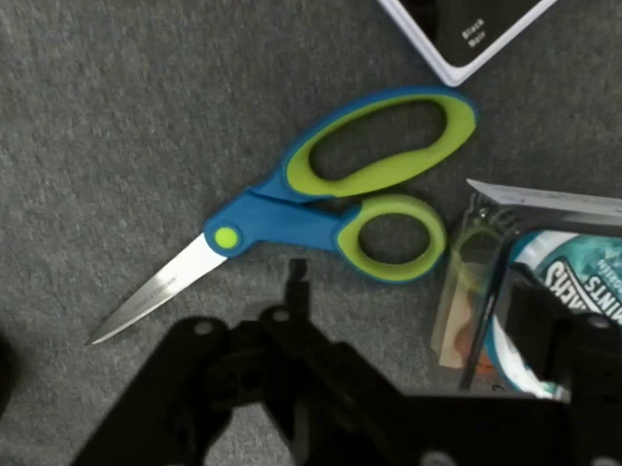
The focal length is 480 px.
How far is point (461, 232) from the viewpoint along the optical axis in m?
0.208

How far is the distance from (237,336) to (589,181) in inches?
6.73

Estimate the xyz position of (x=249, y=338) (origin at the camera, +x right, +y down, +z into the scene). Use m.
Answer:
(-0.015, 0.027, 0.119)

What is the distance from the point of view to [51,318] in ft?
0.786

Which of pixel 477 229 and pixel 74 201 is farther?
pixel 74 201

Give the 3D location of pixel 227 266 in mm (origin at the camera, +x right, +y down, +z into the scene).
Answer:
(-39, 16, 225)

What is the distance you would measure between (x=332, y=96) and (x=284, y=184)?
41mm

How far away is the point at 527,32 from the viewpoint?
18.4 centimetres

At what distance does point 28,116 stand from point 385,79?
0.492ft

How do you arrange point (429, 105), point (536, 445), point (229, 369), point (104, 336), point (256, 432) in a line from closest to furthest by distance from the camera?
point (536, 445) → point (229, 369) → point (429, 105) → point (104, 336) → point (256, 432)

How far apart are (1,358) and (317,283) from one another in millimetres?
163

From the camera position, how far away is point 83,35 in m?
0.192

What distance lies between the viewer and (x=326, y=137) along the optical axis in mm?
201

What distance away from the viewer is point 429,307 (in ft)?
0.753

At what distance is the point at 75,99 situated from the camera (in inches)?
7.92

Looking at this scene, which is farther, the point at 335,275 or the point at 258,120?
the point at 335,275

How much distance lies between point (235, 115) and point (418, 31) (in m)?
0.080

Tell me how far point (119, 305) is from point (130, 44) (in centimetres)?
12.1

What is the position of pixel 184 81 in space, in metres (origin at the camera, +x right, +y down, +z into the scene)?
(-0.051, -0.062, 0.196)

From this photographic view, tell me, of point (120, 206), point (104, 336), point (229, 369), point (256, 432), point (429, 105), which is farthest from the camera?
point (256, 432)

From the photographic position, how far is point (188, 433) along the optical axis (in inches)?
3.59

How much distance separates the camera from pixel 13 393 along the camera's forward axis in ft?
0.844

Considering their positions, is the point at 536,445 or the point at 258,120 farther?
the point at 258,120
